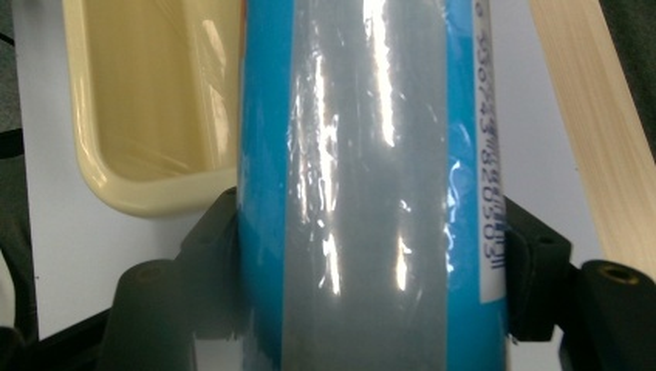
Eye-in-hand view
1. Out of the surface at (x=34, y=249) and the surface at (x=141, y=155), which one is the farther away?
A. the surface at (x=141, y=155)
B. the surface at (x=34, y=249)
B
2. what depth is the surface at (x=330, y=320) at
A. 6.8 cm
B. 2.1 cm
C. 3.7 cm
A
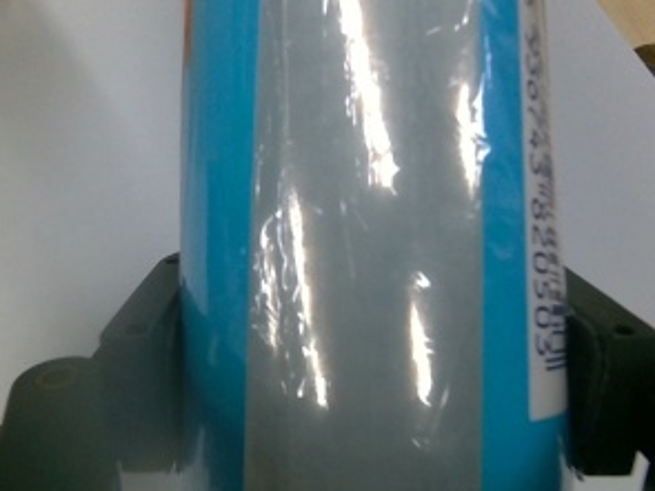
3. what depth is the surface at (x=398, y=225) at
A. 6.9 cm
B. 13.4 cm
A
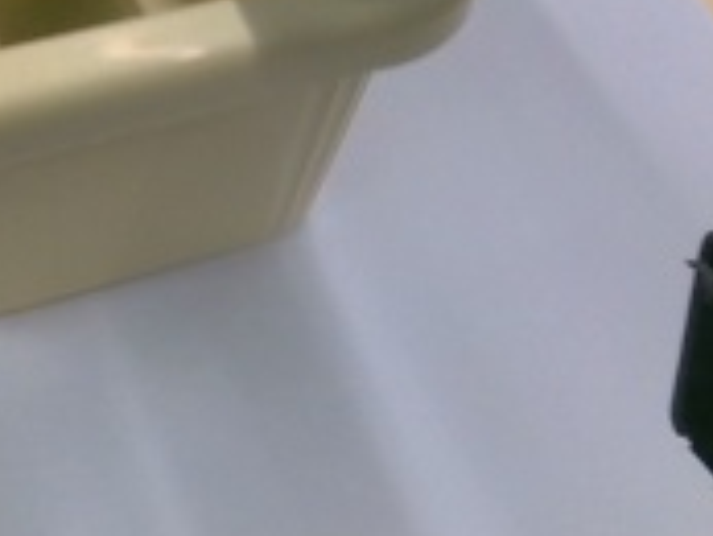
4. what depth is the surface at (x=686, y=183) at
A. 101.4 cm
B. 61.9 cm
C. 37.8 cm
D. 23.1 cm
C
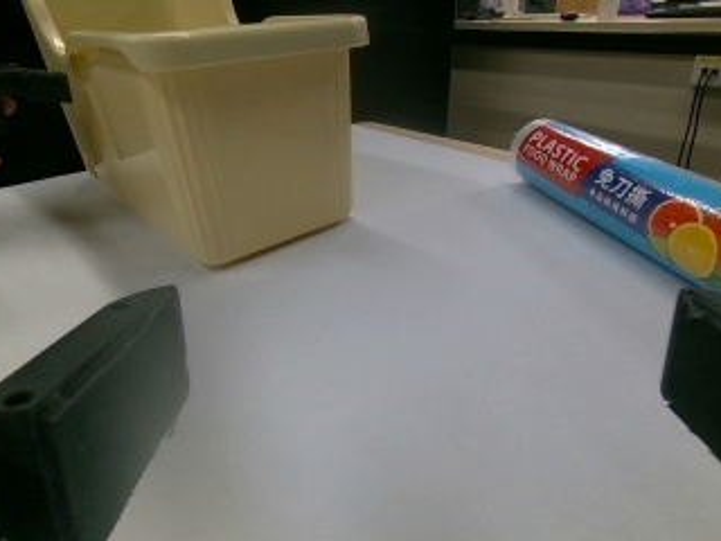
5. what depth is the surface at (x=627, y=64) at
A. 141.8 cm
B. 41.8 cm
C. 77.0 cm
A
